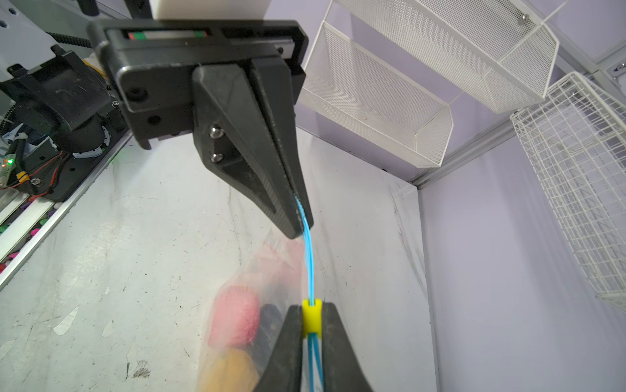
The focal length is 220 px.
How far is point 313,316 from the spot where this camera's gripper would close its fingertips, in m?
0.007

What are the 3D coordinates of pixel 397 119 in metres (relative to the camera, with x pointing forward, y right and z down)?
(0.536, 0.215, -0.160)

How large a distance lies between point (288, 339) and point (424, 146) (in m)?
0.538

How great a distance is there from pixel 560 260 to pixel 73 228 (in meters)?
0.771

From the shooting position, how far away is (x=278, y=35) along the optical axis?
0.125 m

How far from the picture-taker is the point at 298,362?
0.215 ft

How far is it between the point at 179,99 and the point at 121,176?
0.376 m

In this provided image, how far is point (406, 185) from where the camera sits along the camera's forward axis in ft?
2.226

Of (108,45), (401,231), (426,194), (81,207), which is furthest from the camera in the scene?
(426,194)

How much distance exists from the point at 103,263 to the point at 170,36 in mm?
362

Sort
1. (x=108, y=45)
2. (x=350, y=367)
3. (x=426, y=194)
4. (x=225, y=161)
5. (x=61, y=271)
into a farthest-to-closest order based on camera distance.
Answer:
(x=426, y=194), (x=61, y=271), (x=225, y=161), (x=108, y=45), (x=350, y=367)

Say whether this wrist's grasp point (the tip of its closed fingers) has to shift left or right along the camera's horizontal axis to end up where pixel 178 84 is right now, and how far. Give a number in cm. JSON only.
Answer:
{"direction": "left", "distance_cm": 5.5}

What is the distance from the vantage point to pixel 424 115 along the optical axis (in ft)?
1.691

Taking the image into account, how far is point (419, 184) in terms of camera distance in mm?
711

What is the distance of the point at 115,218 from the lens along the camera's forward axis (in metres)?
0.342

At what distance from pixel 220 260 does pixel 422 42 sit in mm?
443

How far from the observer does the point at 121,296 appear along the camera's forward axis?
307 mm

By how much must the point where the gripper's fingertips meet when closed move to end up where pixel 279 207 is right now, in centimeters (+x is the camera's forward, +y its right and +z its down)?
(1.2, -1.4, -4.2)

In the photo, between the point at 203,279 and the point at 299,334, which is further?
the point at 203,279

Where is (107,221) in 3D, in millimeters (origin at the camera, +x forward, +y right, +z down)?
(337, -311, 47)

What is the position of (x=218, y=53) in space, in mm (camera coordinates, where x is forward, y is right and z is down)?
(97, -40, -56)

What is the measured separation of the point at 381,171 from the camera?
0.660 metres

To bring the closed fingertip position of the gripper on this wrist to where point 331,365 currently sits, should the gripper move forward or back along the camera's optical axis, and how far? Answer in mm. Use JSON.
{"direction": "back", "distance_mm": 32}

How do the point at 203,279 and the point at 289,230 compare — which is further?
the point at 203,279

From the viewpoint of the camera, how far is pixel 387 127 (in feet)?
1.801

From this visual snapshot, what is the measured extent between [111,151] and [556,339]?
78.1cm

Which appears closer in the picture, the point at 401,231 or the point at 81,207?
the point at 81,207
